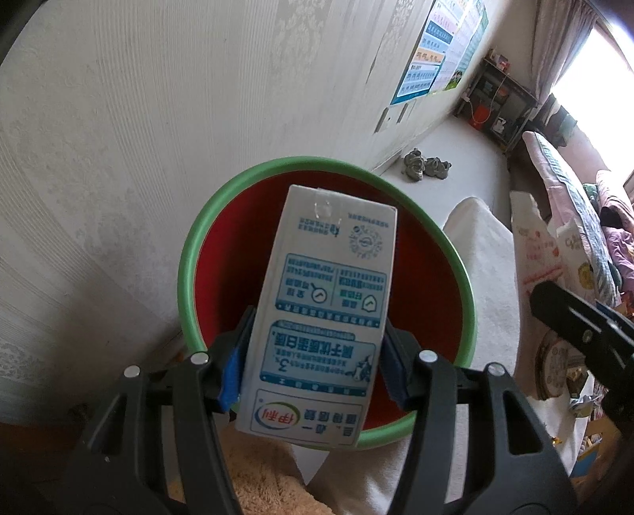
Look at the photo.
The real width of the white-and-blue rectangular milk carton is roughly 0.051 meters.
